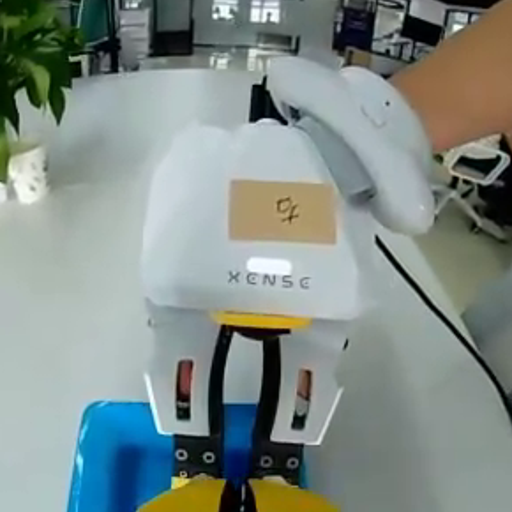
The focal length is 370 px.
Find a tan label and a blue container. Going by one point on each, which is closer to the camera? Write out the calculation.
Tan label: at (285, 212), depth ≈ 8.4 cm
Blue container: at (124, 461), depth ≈ 22.0 cm
Compare the depths: 8.4 < 22.0
Answer: tan label
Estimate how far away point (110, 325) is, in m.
0.309
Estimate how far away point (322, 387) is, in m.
0.154
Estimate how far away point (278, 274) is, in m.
0.084
